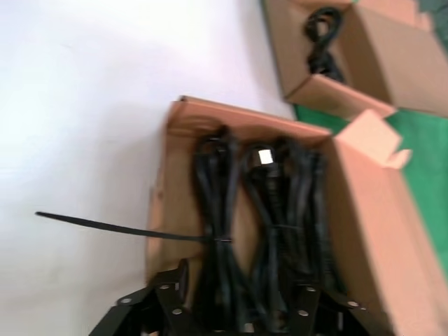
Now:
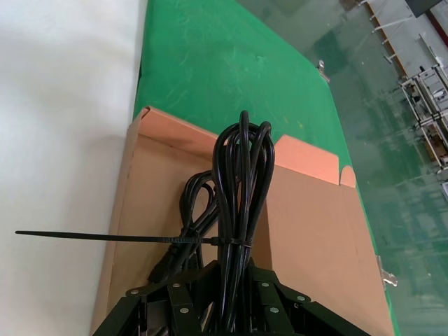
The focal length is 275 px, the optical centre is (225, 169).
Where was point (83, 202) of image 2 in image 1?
[251, 24]
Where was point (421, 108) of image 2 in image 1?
out of view
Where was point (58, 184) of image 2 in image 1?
[235, 12]
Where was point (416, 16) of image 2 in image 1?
out of view
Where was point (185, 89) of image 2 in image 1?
out of view
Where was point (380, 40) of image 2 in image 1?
out of view
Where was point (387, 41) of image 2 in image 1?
out of view
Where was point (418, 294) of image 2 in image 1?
out of view
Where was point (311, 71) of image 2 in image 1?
out of view
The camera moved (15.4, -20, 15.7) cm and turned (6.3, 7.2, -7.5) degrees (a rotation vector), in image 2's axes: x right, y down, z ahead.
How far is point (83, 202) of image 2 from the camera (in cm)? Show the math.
Same point in image 1: (251, 24)
Lens distortion: small
With the camera's turn undone = (251, 24) rotated by (-6.3, -7.2, 7.5) degrees = (232, 64)
Parallax in x = 232 - 83 = 149 px
Pixels from centre = 232 - 225 = 7 px
Depth = (focal length * move right - pixels from centre * move ahead) / parallax = (275 * 15.4 - 7 * 15.7) / 149 = (4235 - 109.9) / 149 = 4125.1 / 149 = 27.7 cm
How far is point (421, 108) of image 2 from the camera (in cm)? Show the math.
Same point in image 1: out of view, so can't triangulate
Estimated depth: about 449.5 cm
